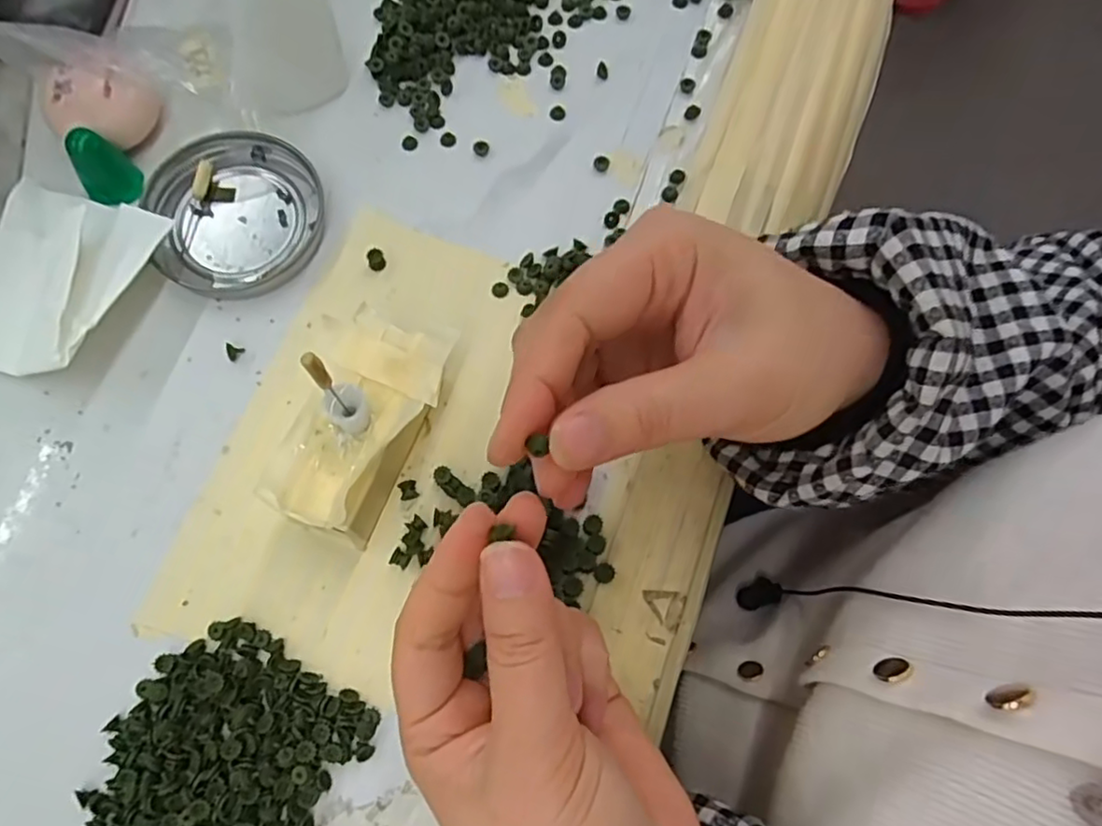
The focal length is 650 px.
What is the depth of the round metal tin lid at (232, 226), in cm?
29.0
